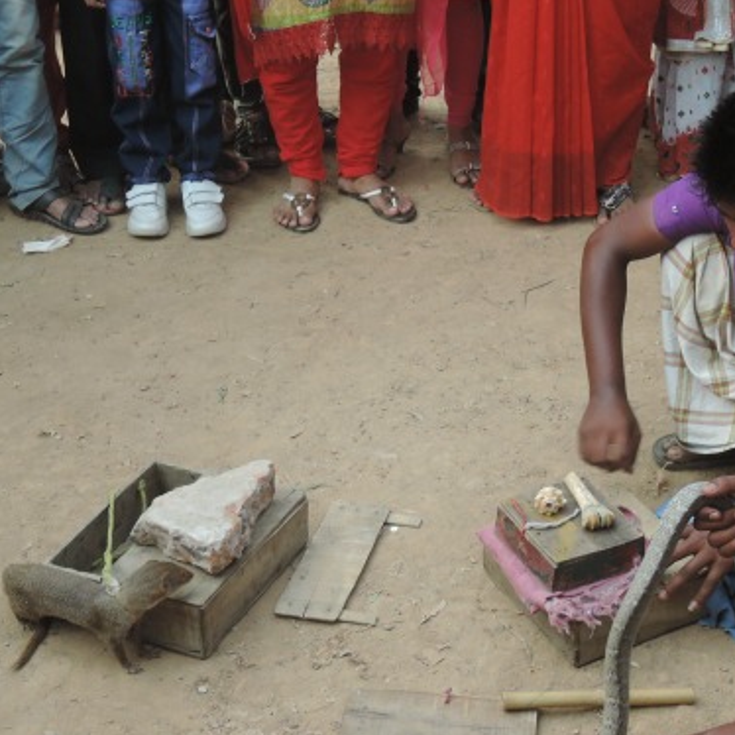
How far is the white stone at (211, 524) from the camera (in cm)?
333.2
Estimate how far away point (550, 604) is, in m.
3.25
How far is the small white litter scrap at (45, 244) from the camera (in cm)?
532.4
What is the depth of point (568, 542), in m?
3.32
